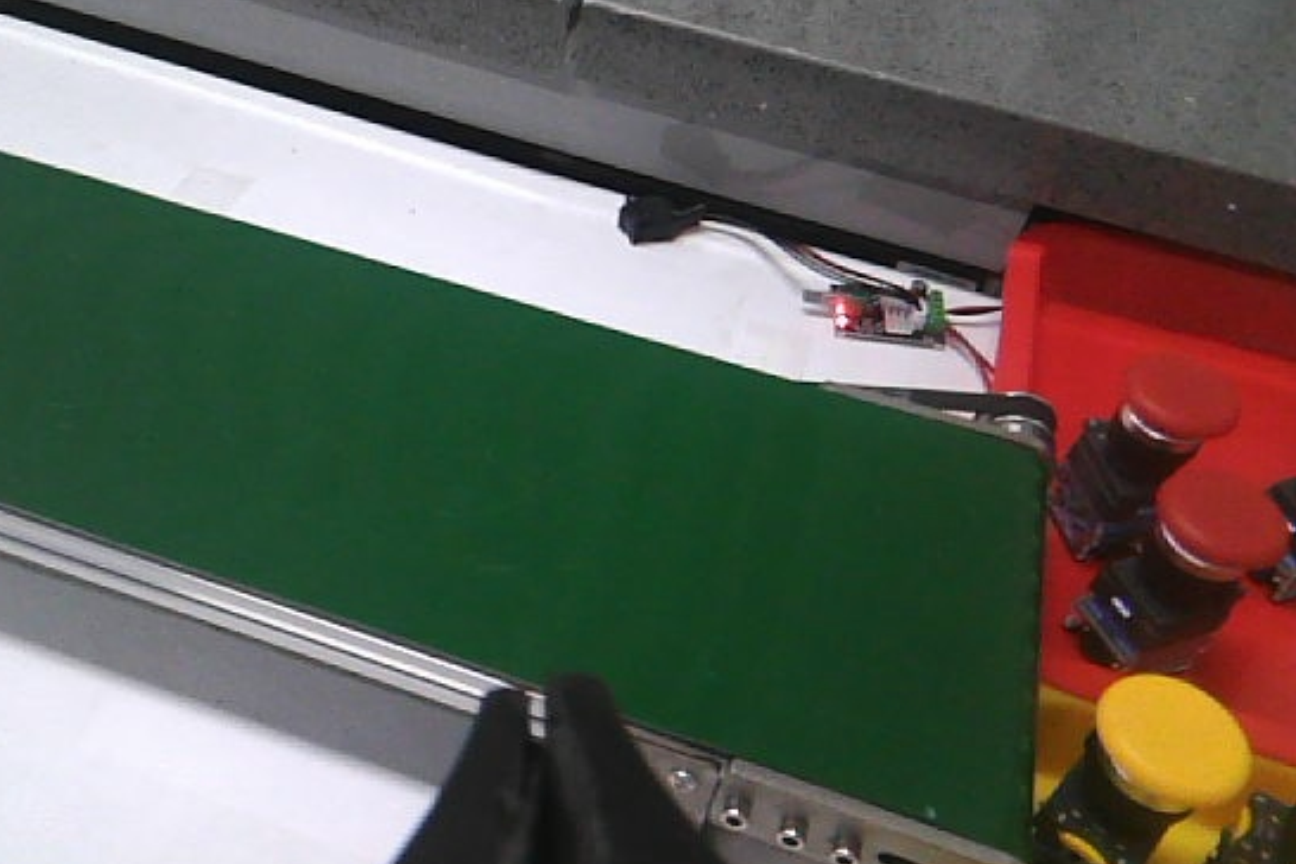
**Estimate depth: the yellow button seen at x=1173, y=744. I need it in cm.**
I'd estimate 30.4 cm.

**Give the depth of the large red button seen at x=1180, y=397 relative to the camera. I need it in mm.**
Its depth is about 393 mm.

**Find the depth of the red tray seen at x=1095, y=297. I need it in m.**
Roughly 0.531 m from the viewpoint.

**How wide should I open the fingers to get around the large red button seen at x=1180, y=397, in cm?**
Approximately 3.6 cm.

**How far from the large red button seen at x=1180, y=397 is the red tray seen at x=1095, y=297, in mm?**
Approximately 152 mm.

